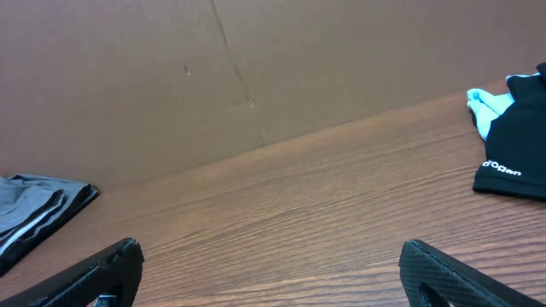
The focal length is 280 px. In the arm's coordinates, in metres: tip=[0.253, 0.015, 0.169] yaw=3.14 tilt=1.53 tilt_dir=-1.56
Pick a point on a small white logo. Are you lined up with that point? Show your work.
Small white logo: at (491, 163)
Going straight down, the gripper lands: below the picture
Gap right in the picture ≈ 0.214 m
Gap up in the picture ≈ 0.208 m
Picture right, in the arm's axes = (cos(yaw), sin(yaw)) = (cos(3.14), sin(3.14)) = (-1.000, 0.002)
Picture up, in the arm's axes = (-sin(yaw), cos(yaw)) = (-0.002, -1.000)
Move = gap right × picture right + gap up × picture up = 0.214 × (-1.000, 0.002) + 0.208 × (-0.002, -1.000) = (-0.214, -0.208) m
New position = tip + move = (0.253, 0.015) + (-0.214, -0.208) = (0.039, -0.193) m
Distance to move = √((-0.214)² + (-0.208)²) = 0.298 m
Lined up (within 0.02 m)? 0.298 ≥ 0.02, so no
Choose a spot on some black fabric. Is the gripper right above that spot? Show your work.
Black fabric: at (510, 175)
Going straight down, the gripper lands: below the picture
Gap right in the picture ≈ 0.220 m
Gap up in the picture ≈ 0.188 m
Picture right, in the arm's axes = (cos(yaw), sin(yaw)) = (cos(3.14), sin(3.14)) = (-1.000, 0.002)
Picture up, in the arm's axes = (-sin(yaw), cos(yaw)) = (-0.002, -1.000)
Move = gap right × picture right + gap up × picture up = 0.220 × (-1.000, 0.002) + 0.188 × (-0.002, -1.000) = (-0.220, -0.188) m
New position = tip + move = (0.253, 0.015) + (-0.220, -0.188) = (0.033, -0.173) m
Distance to move = √((-0.220)² + (-0.188)²) = 0.289 m
Lined up (within 0.02 m)? 0.289 ≥ 0.02, so no
